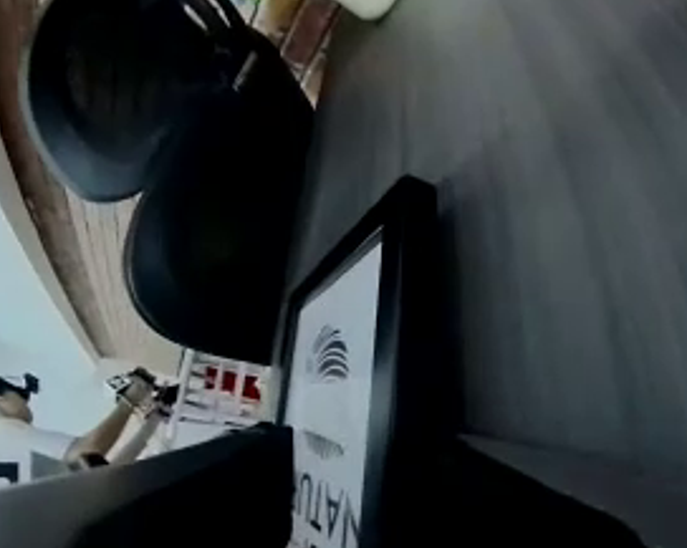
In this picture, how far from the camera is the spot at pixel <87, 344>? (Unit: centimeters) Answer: 247.4 centimeters
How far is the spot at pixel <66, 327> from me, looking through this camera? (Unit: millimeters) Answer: 1913 millimeters
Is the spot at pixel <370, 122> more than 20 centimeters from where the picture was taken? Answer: Yes
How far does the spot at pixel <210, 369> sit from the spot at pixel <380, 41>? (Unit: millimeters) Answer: 1610 millimeters
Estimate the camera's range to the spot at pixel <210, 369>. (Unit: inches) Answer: 64.6 inches
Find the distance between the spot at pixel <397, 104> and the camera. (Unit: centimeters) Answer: 21.8 centimeters
